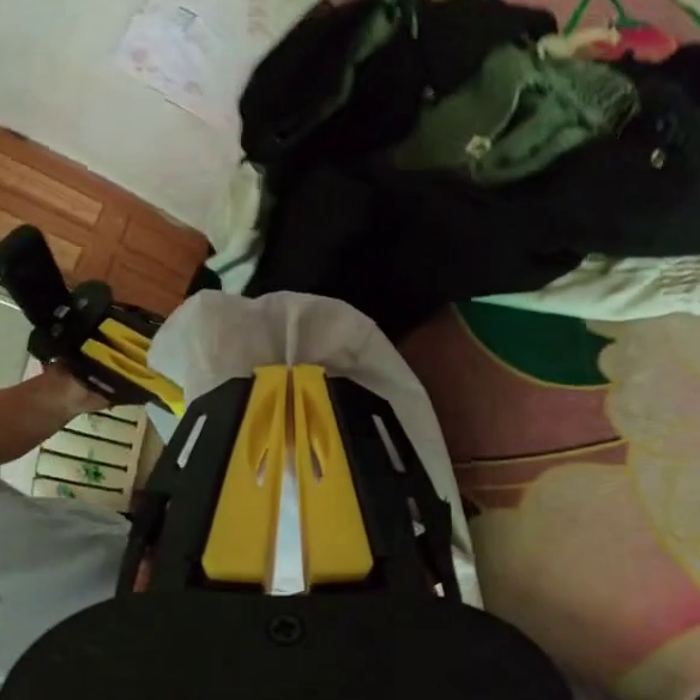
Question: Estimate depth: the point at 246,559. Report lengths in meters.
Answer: 0.056 meters

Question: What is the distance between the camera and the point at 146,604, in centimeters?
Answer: 3.9 centimeters

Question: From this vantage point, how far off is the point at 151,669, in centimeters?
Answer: 3.0 centimeters

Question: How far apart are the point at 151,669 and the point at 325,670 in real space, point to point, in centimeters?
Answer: 2.7 centimeters

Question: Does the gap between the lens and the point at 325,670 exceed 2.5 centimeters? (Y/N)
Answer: Y

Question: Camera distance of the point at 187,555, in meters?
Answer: 0.053 meters

